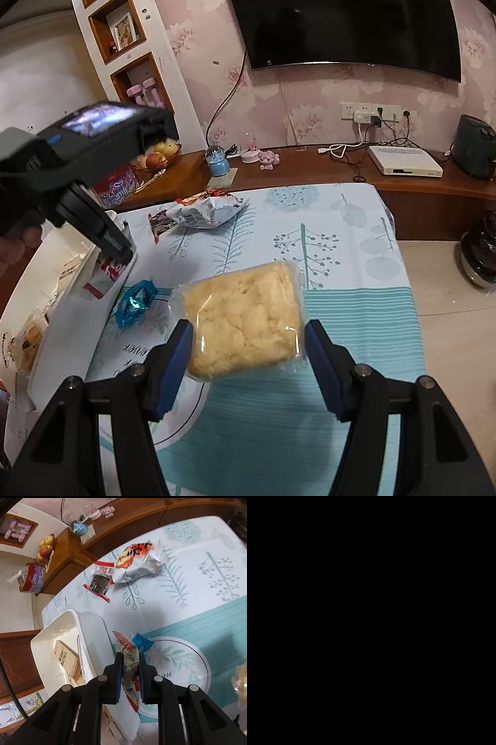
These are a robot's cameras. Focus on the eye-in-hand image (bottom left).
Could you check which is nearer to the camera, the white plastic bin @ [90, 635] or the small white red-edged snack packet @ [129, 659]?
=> The small white red-edged snack packet
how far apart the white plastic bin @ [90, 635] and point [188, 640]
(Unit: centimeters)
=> 16.9 cm
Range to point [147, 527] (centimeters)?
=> 64.1 cm
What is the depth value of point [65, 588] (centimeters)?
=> 30.9 cm
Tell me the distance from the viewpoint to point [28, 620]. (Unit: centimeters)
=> 145.5 cm
